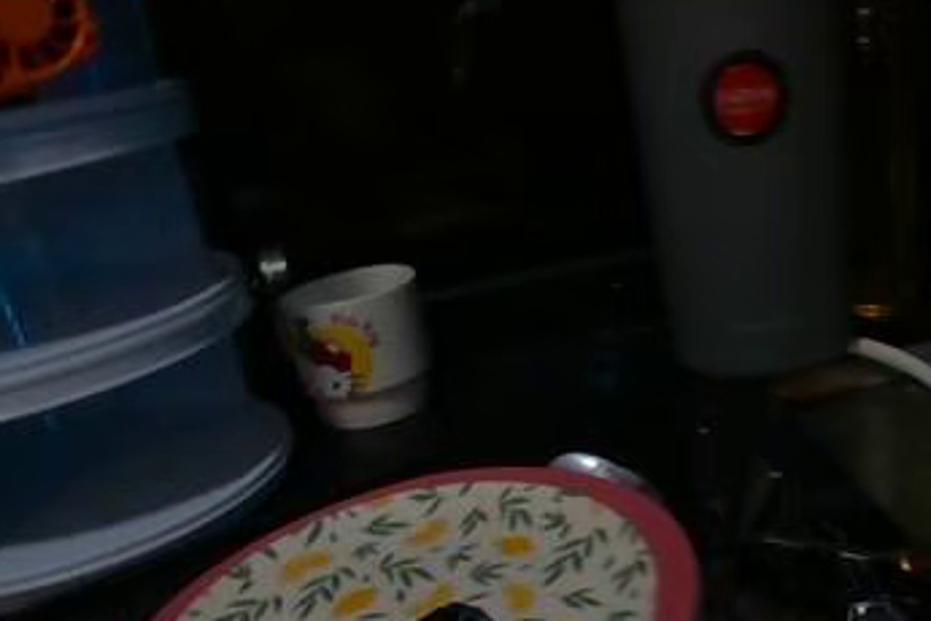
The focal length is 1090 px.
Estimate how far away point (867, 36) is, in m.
0.63
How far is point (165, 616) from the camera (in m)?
0.40
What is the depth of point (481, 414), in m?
0.64
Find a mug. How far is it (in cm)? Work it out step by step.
Position in the image: (365, 341)
Edge pixels: (294, 362), (423, 337)
Size in the image = sqrt((423 - 294)**2 + (362 - 337)**2) = 131 px
True size ~ 7.8 cm
Depth = focal length * true size / size in the image = 1090 * 7.8 / 131 = 64.9 cm
